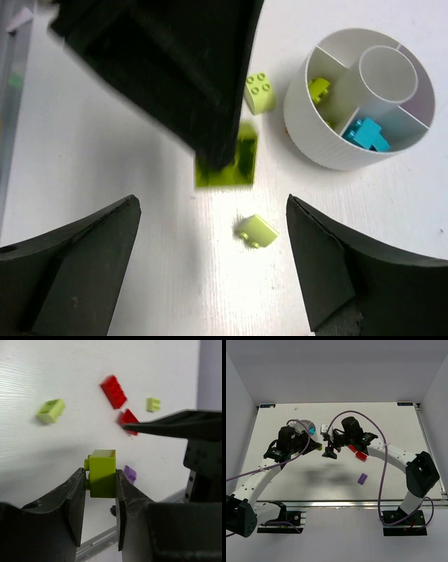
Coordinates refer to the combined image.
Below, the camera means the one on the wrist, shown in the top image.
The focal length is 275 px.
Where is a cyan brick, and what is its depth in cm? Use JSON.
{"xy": [365, 133], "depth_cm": 27.4}
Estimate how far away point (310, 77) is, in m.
0.313
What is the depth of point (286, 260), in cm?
32.2
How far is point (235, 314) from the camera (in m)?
0.299
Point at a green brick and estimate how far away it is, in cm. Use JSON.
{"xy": [320, 90], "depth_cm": 29.9}
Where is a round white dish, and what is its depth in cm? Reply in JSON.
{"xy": [315, 136], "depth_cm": 28.9}
